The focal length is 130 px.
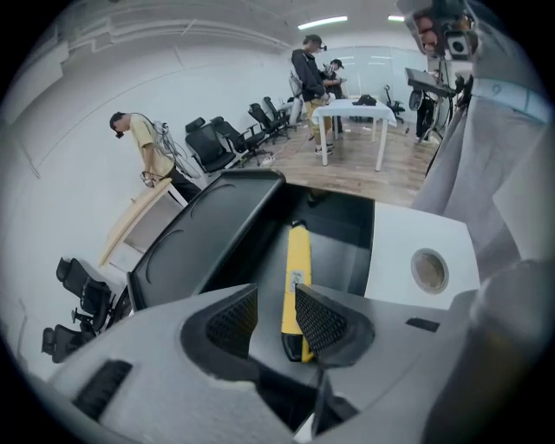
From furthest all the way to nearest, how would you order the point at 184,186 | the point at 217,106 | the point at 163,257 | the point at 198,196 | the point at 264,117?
the point at 264,117, the point at 217,106, the point at 184,186, the point at 198,196, the point at 163,257

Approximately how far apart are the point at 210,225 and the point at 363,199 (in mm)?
179

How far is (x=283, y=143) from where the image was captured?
274.7 cm

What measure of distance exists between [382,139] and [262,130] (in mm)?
2636

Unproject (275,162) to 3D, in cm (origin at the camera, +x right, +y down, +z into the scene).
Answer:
(-4.7, -101.5, 220.1)

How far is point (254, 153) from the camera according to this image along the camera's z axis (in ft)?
7.977

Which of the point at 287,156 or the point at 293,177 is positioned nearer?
the point at 293,177

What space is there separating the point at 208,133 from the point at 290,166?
148.6 cm

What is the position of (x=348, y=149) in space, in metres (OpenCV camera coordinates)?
(1.171, -1.180, 1.886)

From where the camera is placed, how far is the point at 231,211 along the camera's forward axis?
15.0 cm

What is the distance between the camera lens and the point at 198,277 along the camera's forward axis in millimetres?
101

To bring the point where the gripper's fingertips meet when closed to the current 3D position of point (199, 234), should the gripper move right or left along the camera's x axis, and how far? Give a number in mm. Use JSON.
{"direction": "left", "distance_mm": 100}

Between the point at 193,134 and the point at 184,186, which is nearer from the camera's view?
the point at 184,186

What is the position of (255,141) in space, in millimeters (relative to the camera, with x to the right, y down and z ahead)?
(-420, -1460, 2214)

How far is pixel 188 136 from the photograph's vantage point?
1632 millimetres

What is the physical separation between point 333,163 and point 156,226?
283.5 centimetres

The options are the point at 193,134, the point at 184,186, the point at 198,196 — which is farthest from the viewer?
the point at 193,134

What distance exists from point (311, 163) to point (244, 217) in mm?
2010

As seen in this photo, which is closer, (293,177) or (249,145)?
(293,177)

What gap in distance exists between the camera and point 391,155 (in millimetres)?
1513

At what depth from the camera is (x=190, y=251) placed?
0.124 m

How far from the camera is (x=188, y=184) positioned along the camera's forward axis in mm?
1417

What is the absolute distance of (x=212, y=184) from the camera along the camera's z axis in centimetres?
21.7

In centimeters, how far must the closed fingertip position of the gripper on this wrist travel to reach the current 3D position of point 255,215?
7.2

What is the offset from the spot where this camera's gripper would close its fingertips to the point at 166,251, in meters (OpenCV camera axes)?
(-0.148, -0.013, 0.024)

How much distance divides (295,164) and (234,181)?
6.530 feet
